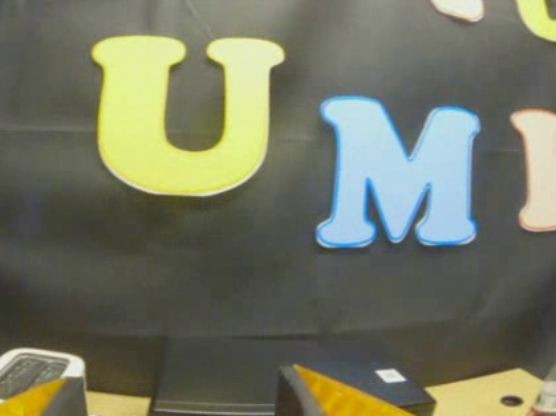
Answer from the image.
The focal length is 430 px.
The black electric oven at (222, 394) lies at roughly 47.4 centimeters from the camera.
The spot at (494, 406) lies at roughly 72.5 centimeters from the camera.
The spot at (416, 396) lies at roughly 48.5 centimeters from the camera.
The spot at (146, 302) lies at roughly 73.5 centimeters from the camera.
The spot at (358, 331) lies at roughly 83.4 centimeters from the camera.
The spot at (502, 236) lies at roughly 89.1 centimeters from the camera.
